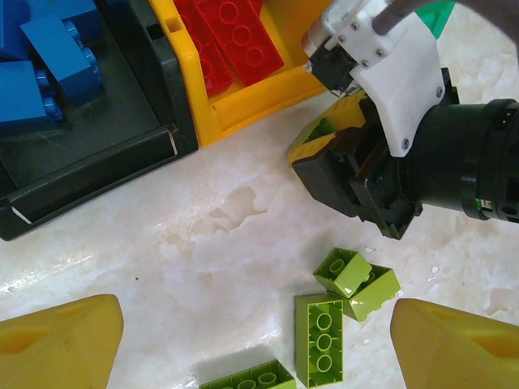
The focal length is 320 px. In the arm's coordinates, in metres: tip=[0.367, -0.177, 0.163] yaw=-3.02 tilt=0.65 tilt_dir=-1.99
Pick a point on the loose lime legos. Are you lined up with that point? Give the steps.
Loose lime legos: pixel (324, 339)
Going straight down, the gripper lands at: (182, 260)
Gap right in the picture ≈ 0.107 m
Gap up in the picture ≈ -0.062 m
Picture right, in the arm's axes = (cos(yaw), sin(yaw)) = (cos(-3.02), sin(-3.02)) = (-0.993, -0.121)
Picture up, in the arm's axes = (-sin(yaw), cos(yaw)) = (0.121, -0.993)
Move = gap right × picture right + gap up × picture up = 0.107 × (-0.993, -0.121) + (-0.062) × (0.121, -0.993) = (-0.114, 0.049) m
Target = tip + move = (0.367, -0.177) + (-0.114, 0.049) = (0.253, -0.128) m
Length of the move = √((-0.114)² + 0.049²) = 0.124 m
Lined up (within 0.02 m)? 0.124 ≥ 0.02, so no
